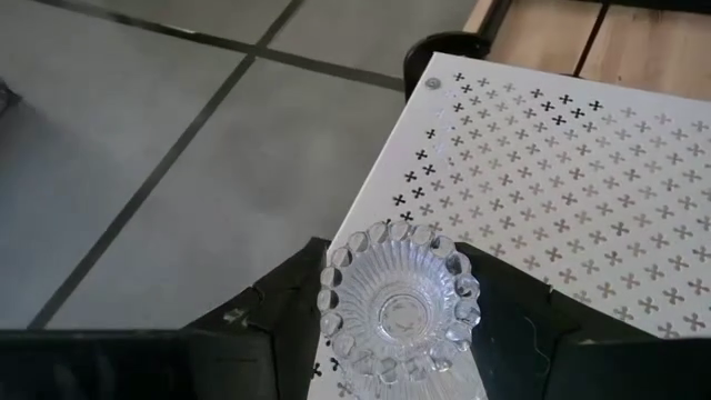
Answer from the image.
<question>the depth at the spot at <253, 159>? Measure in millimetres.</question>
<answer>It's 1369mm away.</answer>
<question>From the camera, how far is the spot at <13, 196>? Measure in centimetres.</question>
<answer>That's 151.4cm.</answer>
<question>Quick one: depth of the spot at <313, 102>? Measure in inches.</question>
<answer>The camera is 56.5in from the spot at <313, 102>.</answer>
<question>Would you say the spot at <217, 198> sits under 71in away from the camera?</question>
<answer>Yes</answer>
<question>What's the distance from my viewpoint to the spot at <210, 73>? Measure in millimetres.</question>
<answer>The spot at <210, 73> sits about 1614mm away.</answer>
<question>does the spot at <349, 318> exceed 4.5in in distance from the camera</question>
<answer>No</answer>
